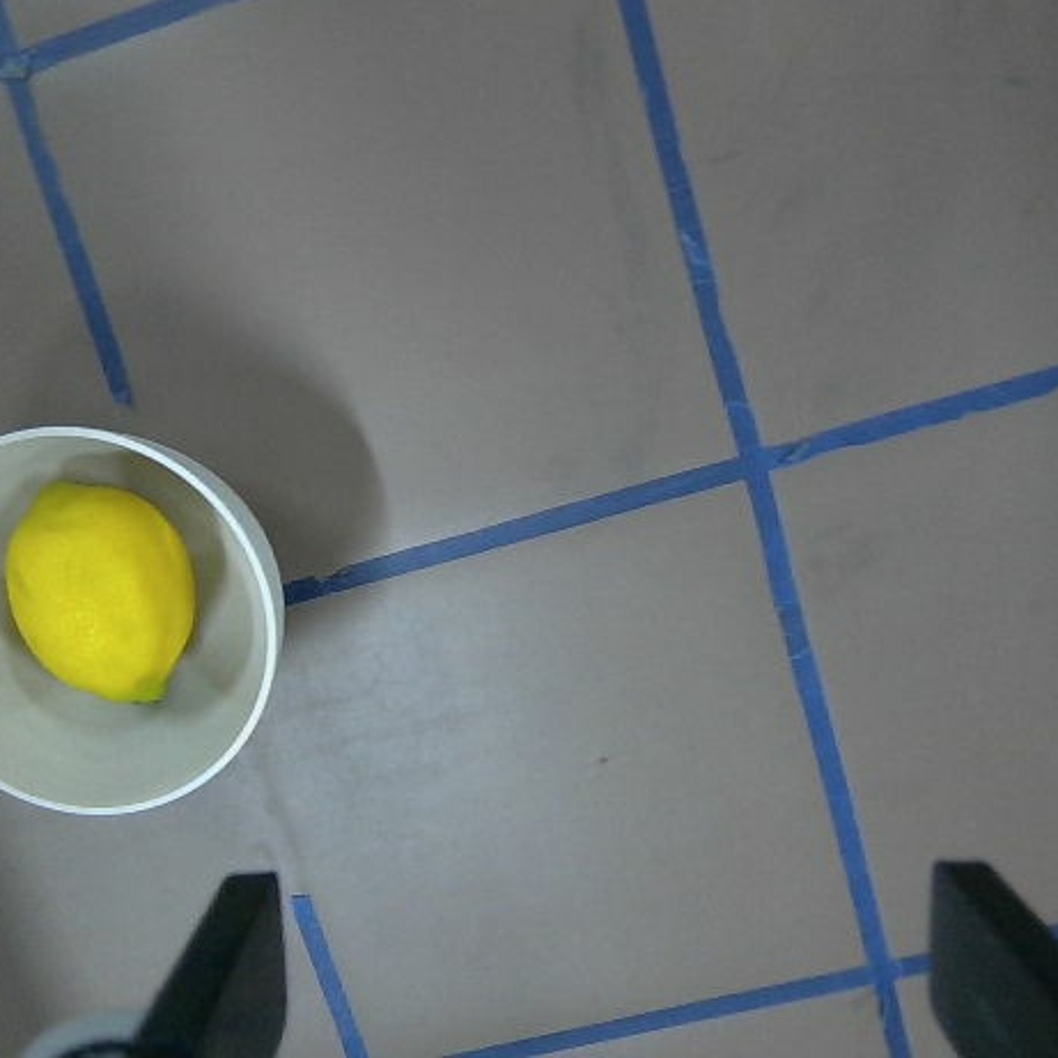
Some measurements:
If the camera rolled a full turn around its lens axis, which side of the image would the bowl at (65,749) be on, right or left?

Left.

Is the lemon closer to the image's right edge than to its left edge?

No.

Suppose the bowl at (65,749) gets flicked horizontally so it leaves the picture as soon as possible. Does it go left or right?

Left.

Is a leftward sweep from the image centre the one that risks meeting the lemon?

Yes.

